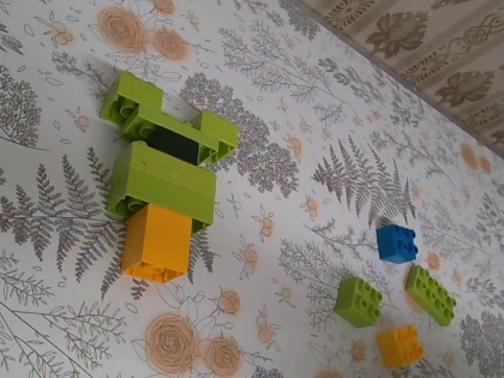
Would you mind estimating how wide the lime-green square brick at (x=358, y=300) is (inches)?

About 1.4 inches

Width of the blue brick at (x=399, y=249) please. (Unit: inches)

About 1.3 inches

Which is closer to the camera if you compare the blue brick at (x=399, y=249) and the long lime-green brick at (x=150, y=177)?

The long lime-green brick

